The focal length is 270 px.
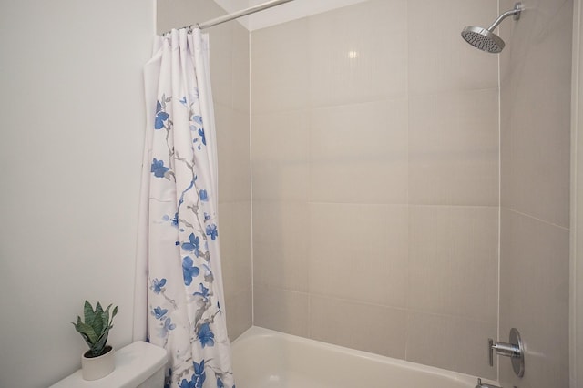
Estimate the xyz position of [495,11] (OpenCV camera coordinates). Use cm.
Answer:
(83, -74, 109)

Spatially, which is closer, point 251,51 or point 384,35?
point 384,35

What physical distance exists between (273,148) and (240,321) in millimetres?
999

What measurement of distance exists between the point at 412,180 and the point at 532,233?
0.54 metres

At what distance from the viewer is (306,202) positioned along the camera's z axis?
4.79 ft

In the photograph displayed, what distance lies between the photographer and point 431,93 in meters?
1.19

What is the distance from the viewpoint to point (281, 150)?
4.96ft

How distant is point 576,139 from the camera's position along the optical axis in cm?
49

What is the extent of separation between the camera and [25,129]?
703 mm

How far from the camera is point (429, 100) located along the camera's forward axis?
1.20 metres

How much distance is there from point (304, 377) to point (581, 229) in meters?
1.40

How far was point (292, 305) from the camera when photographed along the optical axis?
152 cm

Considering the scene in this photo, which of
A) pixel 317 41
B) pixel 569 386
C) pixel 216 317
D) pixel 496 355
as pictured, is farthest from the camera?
pixel 317 41

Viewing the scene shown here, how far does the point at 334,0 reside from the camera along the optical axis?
1.37 meters

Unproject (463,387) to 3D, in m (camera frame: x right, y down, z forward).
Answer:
(0.74, 0.83, 1.15)

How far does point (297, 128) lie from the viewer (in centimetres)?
146

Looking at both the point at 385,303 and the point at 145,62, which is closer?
the point at 145,62

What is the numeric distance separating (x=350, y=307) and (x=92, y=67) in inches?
57.4

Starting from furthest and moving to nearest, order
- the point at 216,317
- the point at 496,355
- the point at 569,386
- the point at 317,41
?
1. the point at 317,41
2. the point at 496,355
3. the point at 216,317
4. the point at 569,386

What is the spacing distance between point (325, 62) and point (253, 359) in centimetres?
164

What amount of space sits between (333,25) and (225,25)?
22.0 inches

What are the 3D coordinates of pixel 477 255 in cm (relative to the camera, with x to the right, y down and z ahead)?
(80, 26, 115)

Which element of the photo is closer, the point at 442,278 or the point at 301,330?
the point at 442,278
